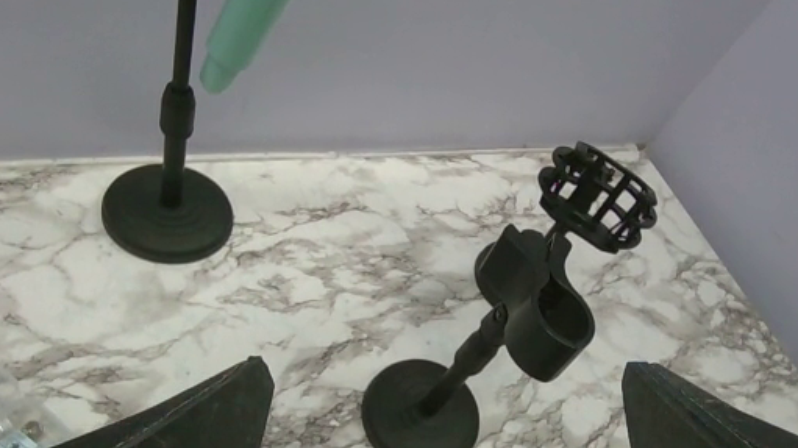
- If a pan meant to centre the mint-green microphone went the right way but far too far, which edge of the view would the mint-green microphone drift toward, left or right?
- right
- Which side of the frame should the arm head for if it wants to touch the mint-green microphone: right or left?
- left
